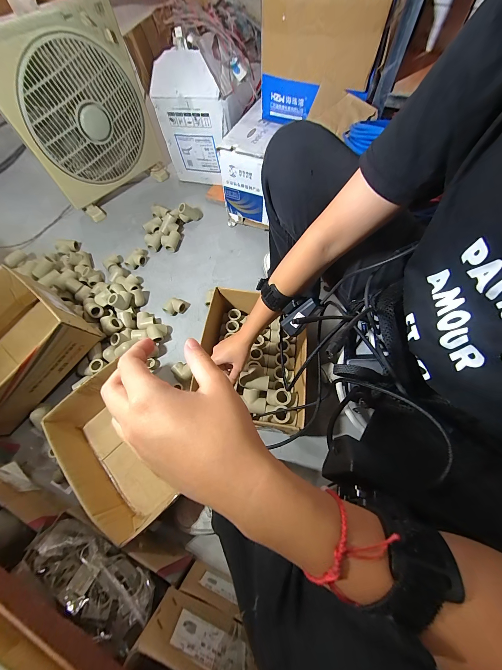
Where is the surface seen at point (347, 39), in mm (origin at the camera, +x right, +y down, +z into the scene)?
(196, -599, 505)

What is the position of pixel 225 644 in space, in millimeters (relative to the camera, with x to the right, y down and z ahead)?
(-31, 379, 305)

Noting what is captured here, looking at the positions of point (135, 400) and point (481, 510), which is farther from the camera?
point (481, 510)

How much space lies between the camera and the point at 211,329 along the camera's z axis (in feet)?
1.925

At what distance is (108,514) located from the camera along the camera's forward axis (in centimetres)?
43.0

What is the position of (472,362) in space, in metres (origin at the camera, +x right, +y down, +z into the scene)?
(0.184, 0.023, 0.207)

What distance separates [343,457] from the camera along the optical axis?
6.90 inches

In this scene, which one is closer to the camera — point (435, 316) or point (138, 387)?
point (138, 387)

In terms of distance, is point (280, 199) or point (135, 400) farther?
point (280, 199)

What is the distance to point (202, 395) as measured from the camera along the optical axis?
147 millimetres

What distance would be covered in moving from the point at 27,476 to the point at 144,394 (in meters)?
0.637

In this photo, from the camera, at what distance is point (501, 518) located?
8.78 inches

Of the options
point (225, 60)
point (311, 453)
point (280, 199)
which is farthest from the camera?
point (225, 60)

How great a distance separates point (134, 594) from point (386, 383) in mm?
473

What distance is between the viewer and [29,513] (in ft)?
1.416

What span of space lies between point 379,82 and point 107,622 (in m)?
1.083

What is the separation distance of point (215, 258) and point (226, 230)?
0.127 meters

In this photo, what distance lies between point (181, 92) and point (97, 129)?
0.875 feet

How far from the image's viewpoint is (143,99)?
80.3 centimetres

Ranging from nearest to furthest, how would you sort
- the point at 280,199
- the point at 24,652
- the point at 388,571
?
1. the point at 388,571
2. the point at 24,652
3. the point at 280,199

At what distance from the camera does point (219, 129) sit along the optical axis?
759 mm

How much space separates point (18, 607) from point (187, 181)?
112.4 cm

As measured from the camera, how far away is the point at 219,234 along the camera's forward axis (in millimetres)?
852
